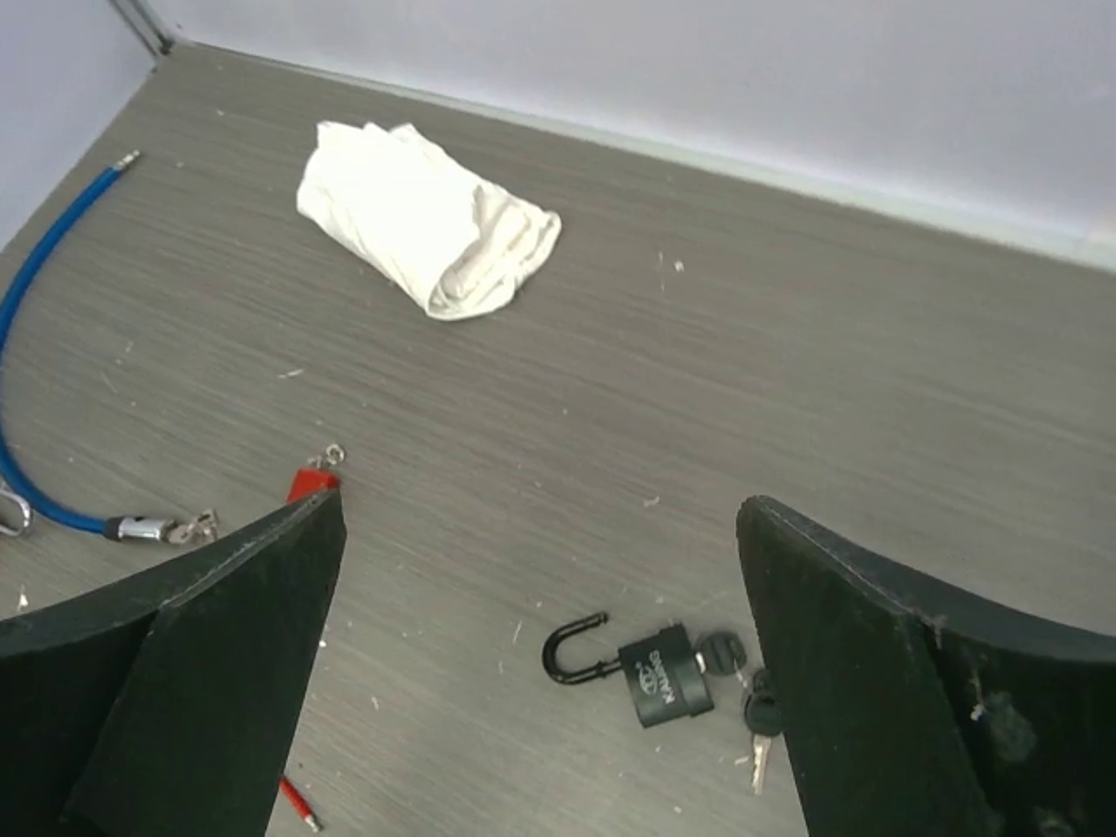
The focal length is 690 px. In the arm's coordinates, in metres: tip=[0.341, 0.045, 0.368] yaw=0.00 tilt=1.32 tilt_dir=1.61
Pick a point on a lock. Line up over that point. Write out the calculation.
Lock: at (660, 666)
Going straight down, the gripper lands at: (625, 669)
Error right in the picture ≈ 0.022 m
Error up in the picture ≈ 0.001 m
Picture right, in the arm's axes = (cos(yaw), sin(yaw)) = (cos(0.00), sin(0.00)) = (1.000, 0.000)
Picture up, in the arm's axes = (-sin(yaw), cos(yaw)) = (0.000, 1.000)
Move = error right · picture right + error up · picture up = 0.022 · (1.000, 0.000) + 0.001 · (0.000, 1.000) = (0.022, 0.001) m
Goal = tip + move = (0.341, 0.045) + (0.022, 0.001) = (0.363, 0.046) m
Distance to move = √(0.022² + 0.001²) = 0.022 m
Already lined up (within 0.02 m)? 0.022 ≥ 0.02, so no
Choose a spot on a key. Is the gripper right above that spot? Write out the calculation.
Key: at (761, 710)
Going straight down, the gripper lands at: (625, 669)
Error right in the picture ≈ 0.084 m
Error up in the picture ≈ -0.026 m
Picture right, in the arm's axes = (cos(yaw), sin(yaw)) = (cos(0.00), sin(0.00)) = (1.000, 0.000)
Picture up, in the arm's axes = (-sin(yaw), cos(yaw)) = (0.000, 1.000)
Move = error right · picture right + error up · picture up = 0.084 · (1.000, 0.000) + (-0.026) · (0.000, 1.000) = (0.084, -0.026) m
Goal = tip + move = (0.341, 0.045) + (0.084, -0.026) = (0.425, 0.019) m
Distance to move = √(0.084² + (-0.026)²) = 0.088 m
Lined up (within 0.02 m)? 0.088 ≥ 0.02, so no
